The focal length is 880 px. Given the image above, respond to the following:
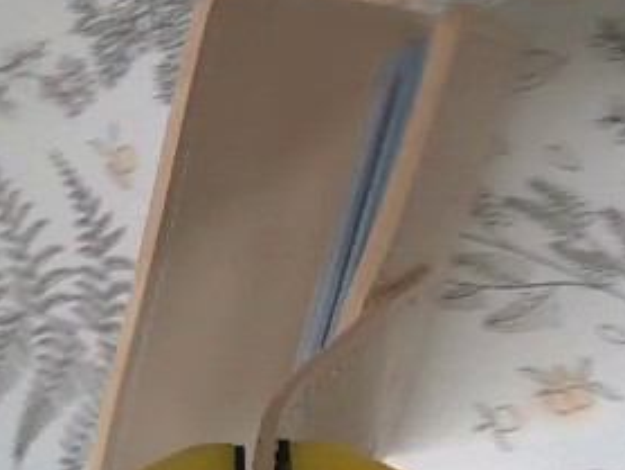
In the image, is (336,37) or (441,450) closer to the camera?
(336,37)

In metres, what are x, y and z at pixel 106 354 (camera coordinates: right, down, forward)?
(-0.059, 0.034, 0.252)

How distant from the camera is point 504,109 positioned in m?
0.188

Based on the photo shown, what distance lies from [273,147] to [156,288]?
3.0cm

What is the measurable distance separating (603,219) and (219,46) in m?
0.092

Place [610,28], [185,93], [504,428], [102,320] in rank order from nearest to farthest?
[185,93], [610,28], [504,428], [102,320]

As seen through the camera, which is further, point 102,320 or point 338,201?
point 102,320

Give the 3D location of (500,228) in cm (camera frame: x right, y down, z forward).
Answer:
(4.0, -0.2, 19.2)

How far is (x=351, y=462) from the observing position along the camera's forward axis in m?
0.087

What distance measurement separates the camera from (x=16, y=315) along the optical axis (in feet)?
0.884

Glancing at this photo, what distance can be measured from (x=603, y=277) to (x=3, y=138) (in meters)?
0.178

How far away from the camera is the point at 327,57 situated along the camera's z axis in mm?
141

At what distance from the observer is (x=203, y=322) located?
0.480 feet

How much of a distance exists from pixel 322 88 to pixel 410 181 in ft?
0.074

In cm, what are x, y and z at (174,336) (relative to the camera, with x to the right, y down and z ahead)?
(-2.2, 1.6, 14.3)

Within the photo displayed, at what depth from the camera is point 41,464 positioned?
27.1 centimetres

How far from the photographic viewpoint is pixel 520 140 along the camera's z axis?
0.616ft

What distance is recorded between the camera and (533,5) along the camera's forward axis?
0.183m

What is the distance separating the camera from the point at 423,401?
20.6cm

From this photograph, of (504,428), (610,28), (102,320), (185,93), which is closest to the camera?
(185,93)

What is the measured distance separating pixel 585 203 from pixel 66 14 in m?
0.153

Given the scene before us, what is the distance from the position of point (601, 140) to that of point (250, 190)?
0.256ft

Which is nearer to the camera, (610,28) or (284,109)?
(284,109)
